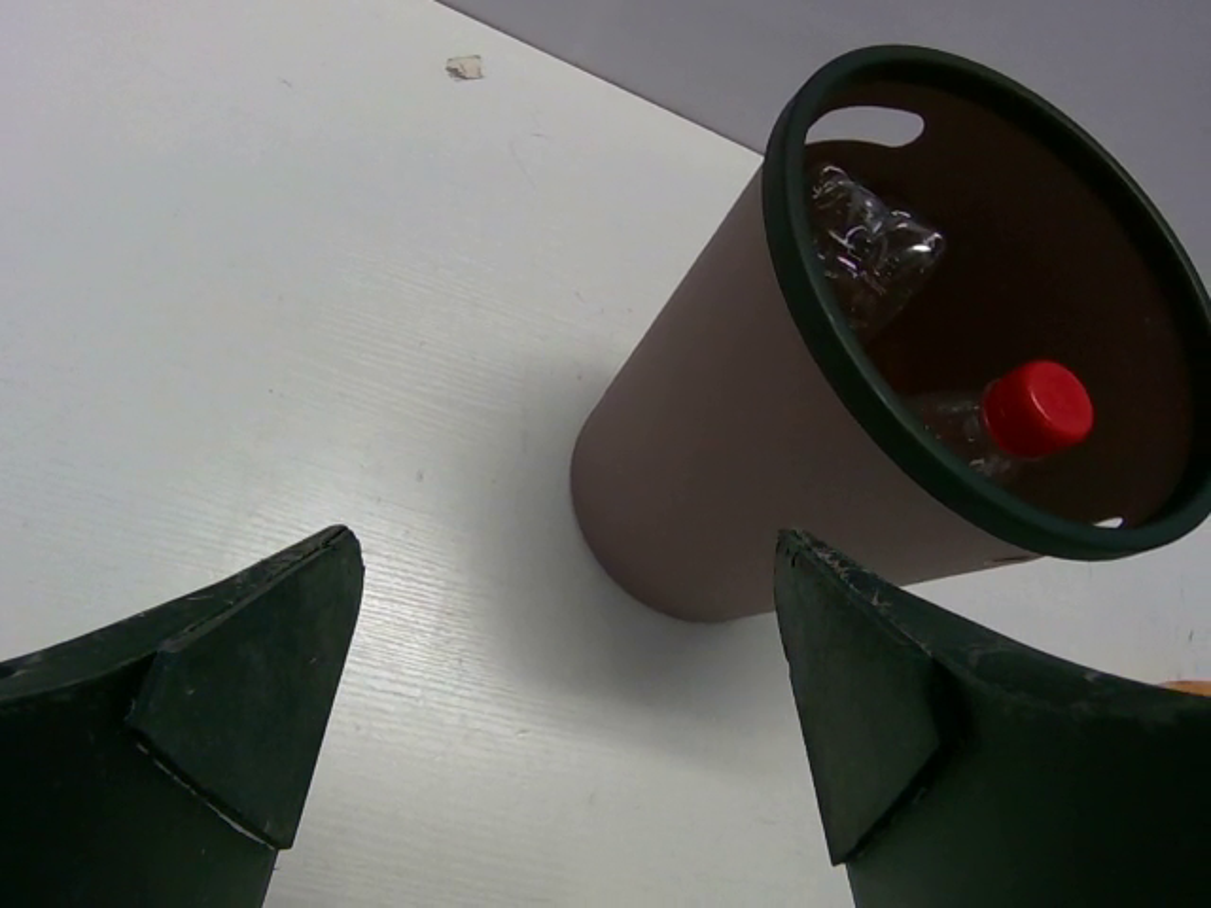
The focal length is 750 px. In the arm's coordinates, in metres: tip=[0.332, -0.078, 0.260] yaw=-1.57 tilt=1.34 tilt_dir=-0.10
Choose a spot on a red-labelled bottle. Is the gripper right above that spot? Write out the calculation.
Red-labelled bottle: pixel (1032, 415)
Going straight down, the gripper lands at: (383, 695)
Error right in the picture: about 0.174 m
Error up in the picture: about 0.073 m
Picture right, in the arm's axes = (cos(yaw), sin(yaw)) = (cos(-1.57), sin(-1.57)) = (0.001, -1.000)
Picture up, in the arm's axes = (-sin(yaw), cos(yaw)) = (1.000, 0.001)
Move = error right * picture right + error up * picture up = 0.174 * (0.001, -1.000) + 0.073 * (1.000, 0.001) = (0.073, -0.174) m
Goal = tip + move = (0.332, -0.078) + (0.073, -0.174) = (0.405, -0.252) m
Distance to move = sqrt(0.073^2 + (-0.174)^2) = 0.189 m
Lined up (within 0.02 m)? 0.189 >= 0.02, so no
